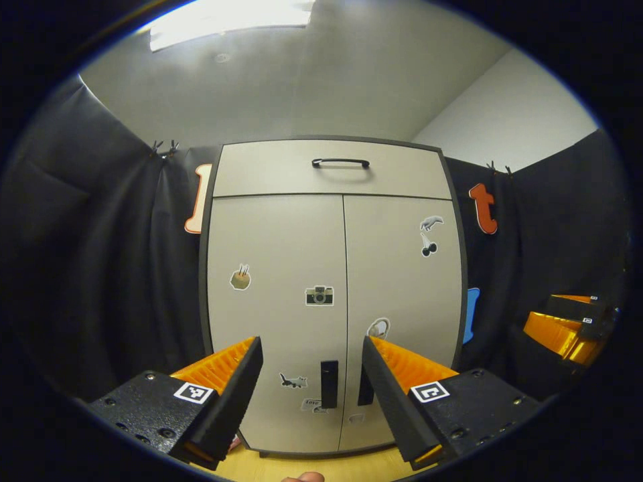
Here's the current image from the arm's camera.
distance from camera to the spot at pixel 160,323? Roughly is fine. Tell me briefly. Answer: Roughly 51 centimetres from the viewpoint.
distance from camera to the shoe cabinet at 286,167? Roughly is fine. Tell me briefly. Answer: Roughly 39 centimetres from the viewpoint.
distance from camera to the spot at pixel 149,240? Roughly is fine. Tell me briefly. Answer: Roughly 54 centimetres from the viewpoint.
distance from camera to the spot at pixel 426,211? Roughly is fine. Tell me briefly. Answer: Roughly 38 centimetres from the viewpoint.
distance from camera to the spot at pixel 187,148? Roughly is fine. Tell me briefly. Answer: Roughly 70 centimetres from the viewpoint.
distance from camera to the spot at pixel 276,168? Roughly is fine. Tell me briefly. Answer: Roughly 39 centimetres from the viewpoint.
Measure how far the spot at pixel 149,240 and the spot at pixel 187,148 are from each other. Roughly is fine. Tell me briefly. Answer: Around 47 centimetres.
